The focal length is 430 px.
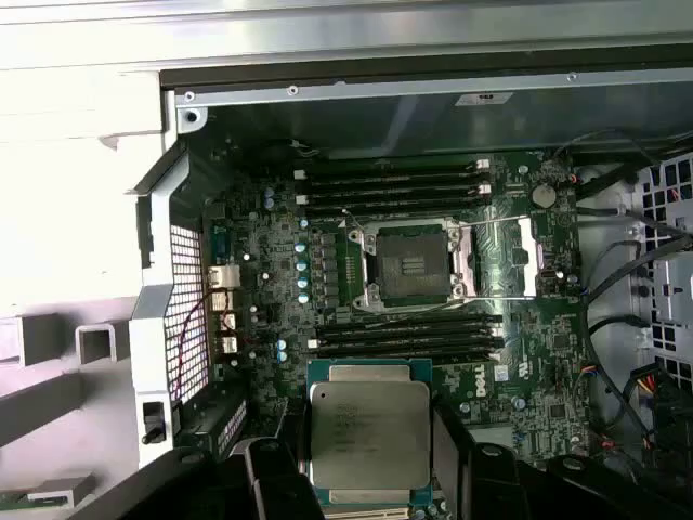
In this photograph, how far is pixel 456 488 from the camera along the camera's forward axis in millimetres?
110

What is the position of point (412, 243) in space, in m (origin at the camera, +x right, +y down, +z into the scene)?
(0.056, -0.021, 0.354)

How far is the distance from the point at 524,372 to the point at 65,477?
397 mm

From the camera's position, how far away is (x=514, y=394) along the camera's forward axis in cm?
35.8

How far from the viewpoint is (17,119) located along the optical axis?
36.9cm

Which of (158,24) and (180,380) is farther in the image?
(158,24)

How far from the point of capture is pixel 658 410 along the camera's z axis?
307 mm

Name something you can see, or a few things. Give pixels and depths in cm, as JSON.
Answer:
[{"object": "cpu cover", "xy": [531, 254], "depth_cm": 30.6}]

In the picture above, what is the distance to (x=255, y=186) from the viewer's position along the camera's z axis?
1.161ft

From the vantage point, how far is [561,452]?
357 mm

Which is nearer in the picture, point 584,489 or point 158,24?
point 584,489

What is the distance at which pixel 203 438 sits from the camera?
9.55 inches

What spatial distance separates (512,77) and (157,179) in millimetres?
184

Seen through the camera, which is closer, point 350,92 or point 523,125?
point 350,92

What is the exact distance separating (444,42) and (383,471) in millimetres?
358

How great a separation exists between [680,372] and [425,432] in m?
0.31

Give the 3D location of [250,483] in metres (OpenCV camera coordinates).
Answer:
(-0.021, 0.047, 0.094)

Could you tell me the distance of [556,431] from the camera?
35.8 centimetres
